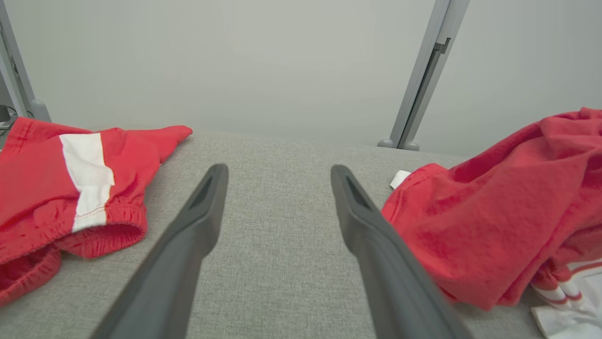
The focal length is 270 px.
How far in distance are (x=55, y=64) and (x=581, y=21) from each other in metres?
1.245

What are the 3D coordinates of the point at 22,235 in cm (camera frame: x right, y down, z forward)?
(-19.3, 4.7, 17.4)

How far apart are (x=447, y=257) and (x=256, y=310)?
0.140 metres

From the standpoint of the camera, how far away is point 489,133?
0.719 metres

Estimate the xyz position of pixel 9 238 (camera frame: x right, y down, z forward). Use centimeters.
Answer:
(-20.6, 4.9, 17.6)

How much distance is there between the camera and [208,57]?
62.4 centimetres

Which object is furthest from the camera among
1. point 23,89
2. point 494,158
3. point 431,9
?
point 23,89

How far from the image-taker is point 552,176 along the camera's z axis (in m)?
0.172

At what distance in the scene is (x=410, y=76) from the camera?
0.641m

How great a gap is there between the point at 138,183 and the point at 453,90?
693mm

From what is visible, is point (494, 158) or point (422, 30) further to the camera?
point (422, 30)

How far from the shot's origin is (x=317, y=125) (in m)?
0.717

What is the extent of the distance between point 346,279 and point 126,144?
268 mm

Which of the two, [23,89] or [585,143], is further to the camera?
[23,89]

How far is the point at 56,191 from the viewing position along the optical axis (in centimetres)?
19.9

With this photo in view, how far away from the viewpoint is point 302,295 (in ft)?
0.666

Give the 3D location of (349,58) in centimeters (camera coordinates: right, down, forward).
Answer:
(11.0, -25.6, 61.8)

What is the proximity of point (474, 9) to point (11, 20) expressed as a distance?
1.078m

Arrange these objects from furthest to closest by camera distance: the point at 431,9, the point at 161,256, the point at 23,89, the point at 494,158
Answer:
the point at 23,89 > the point at 431,9 > the point at 494,158 > the point at 161,256

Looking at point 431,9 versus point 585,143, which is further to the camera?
point 431,9

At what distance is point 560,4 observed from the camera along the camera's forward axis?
54.1 cm

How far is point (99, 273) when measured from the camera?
195 mm

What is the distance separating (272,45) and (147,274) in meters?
0.625
